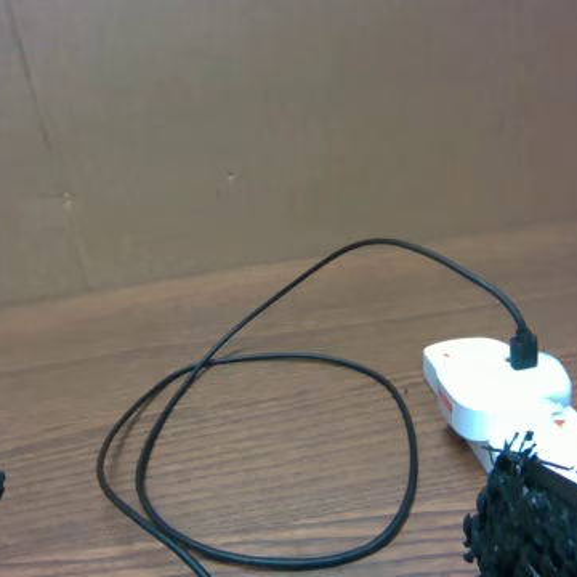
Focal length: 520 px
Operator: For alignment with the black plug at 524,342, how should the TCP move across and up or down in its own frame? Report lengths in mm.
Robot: right by 166 millimeters; down by 83 millimeters
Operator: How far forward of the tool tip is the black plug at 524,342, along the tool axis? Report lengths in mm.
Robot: ~189 millimeters
